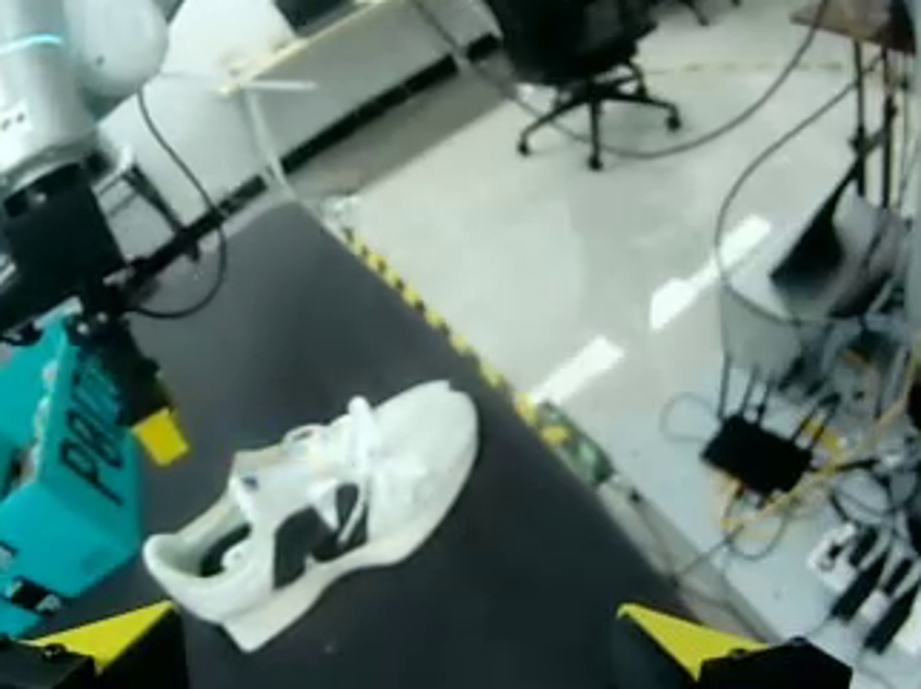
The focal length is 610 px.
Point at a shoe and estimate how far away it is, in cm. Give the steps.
Pixel: (338, 498)
Opposite edges: (283, 442), (361, 568)
Size in pixels = √((361 - 283)² + (568 - 442)²) = 148 px
True size ≈ 11.8 cm
Distance = focal length × true size / size in pixels = 610 × 11.8 / 148 = 48.6 cm
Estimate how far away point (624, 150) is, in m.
2.045
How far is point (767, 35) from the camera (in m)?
2.195
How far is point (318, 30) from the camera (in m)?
2.460
